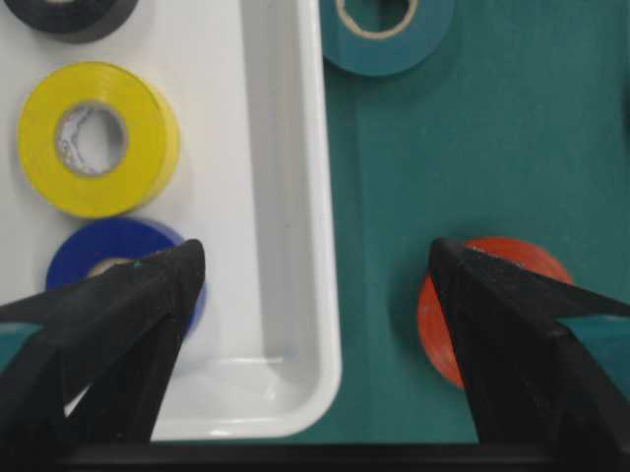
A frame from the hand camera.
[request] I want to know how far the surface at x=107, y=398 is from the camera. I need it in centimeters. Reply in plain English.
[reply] The surface at x=107, y=398 lies at roughly 13.0 cm from the camera.
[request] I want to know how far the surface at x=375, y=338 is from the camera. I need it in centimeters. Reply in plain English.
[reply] The surface at x=375, y=338 lies at roughly 31.4 cm from the camera.
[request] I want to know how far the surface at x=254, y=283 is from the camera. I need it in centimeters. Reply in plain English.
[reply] The surface at x=254, y=283 lies at roughly 31.7 cm from the camera.
